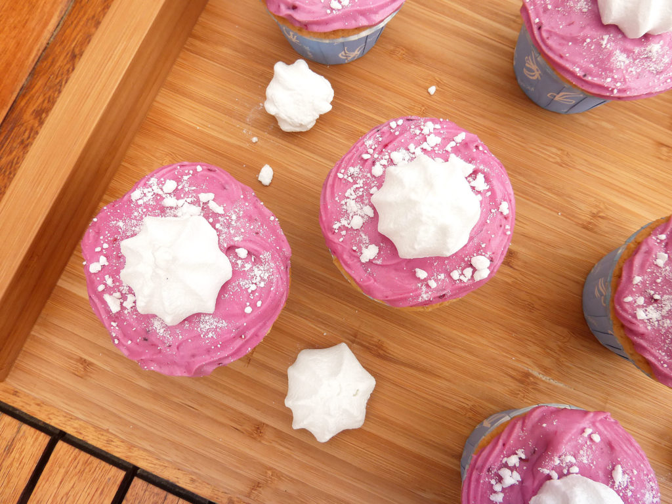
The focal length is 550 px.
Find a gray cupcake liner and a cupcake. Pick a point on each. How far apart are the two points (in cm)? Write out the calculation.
Gray cupcake liner: at (604, 300), depth ~ 19.8 cm
Cupcake: at (186, 270), depth ~ 17.0 cm
Gap across the image ~ 14.3 cm
Depth gap = 19.8 - 17.0 = 2.8 cm
Distance = sqrt(gap across the image**2 + depth gap**2) = sqrt(14.3**2 + 2.8**2) = 14.6 cm
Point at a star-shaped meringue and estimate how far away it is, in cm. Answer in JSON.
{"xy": [174, 267], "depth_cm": 17.0}
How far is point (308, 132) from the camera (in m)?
0.23
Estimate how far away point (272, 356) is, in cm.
21.9
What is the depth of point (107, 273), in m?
0.18
